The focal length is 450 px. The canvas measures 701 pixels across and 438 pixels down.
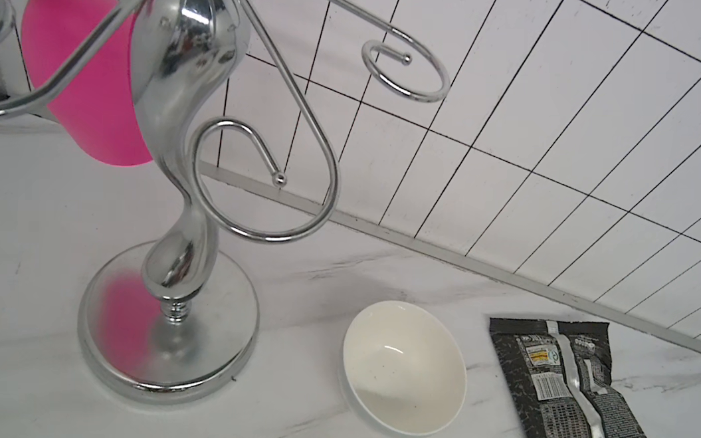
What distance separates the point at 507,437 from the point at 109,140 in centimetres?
43.8

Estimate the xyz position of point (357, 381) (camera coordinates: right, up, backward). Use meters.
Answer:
(0.008, -0.147, -0.414)

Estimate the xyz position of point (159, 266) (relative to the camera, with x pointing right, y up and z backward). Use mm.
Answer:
(-144, -35, -341)

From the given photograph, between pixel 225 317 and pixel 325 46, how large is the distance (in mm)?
263

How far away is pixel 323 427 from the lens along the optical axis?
39.3 centimetres

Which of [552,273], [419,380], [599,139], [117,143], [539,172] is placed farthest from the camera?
[552,273]

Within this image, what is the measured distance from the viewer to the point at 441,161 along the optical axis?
0.525m

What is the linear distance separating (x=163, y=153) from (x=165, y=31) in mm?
67

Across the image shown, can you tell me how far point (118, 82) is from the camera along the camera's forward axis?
0.870ft

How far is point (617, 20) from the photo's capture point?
404 millimetres

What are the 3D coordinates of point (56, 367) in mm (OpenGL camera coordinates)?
(-237, -113, -355)

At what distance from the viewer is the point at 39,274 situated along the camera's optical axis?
397 millimetres

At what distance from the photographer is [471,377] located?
0.476m

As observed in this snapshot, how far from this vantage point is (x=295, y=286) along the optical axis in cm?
47.5

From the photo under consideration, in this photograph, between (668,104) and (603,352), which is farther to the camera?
(603,352)

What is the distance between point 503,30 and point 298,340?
334 millimetres

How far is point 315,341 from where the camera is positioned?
0.442m

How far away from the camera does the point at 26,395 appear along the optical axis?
1.106ft

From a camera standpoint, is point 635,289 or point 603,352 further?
point 635,289

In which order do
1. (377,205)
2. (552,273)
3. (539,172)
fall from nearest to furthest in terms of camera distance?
(539,172)
(377,205)
(552,273)

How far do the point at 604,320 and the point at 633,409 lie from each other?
0.401 ft

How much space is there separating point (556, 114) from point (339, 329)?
1.001ft

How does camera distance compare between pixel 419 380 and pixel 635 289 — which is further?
pixel 635 289
